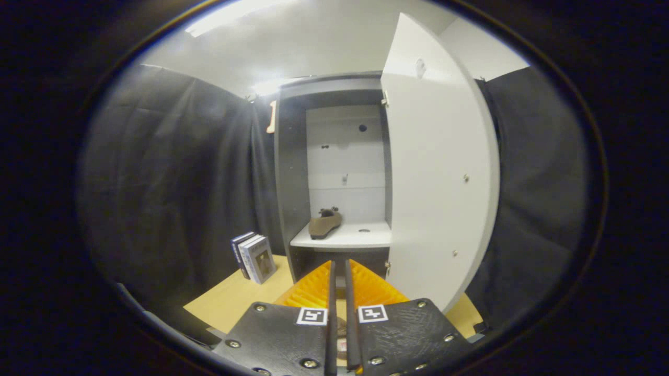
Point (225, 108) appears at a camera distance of 29.8 in.
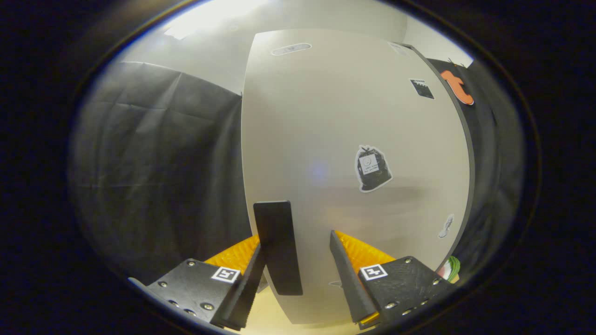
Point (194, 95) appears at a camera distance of 22.4 in.
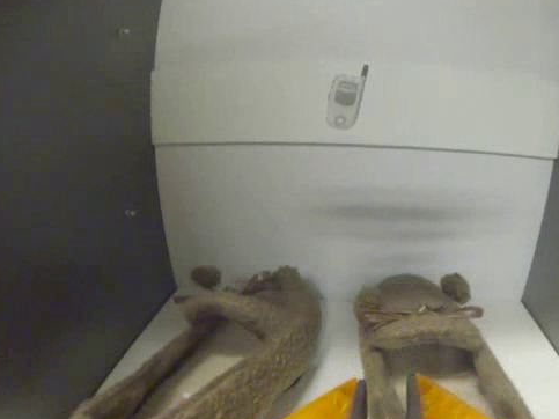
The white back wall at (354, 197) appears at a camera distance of 11.9 in.
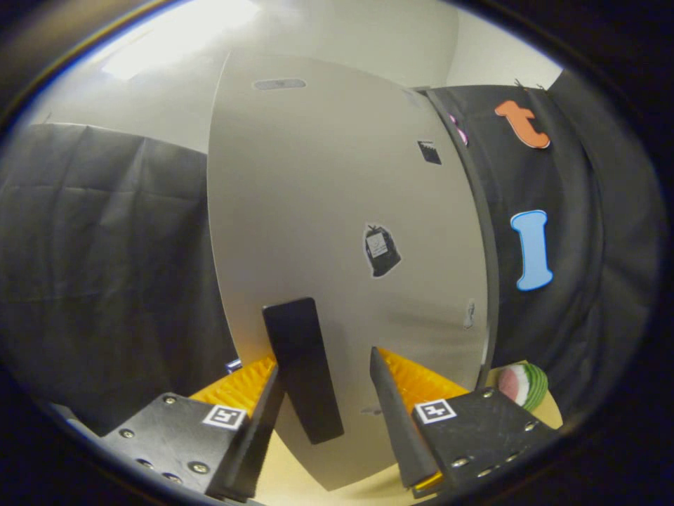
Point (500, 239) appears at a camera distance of 25.8 in.
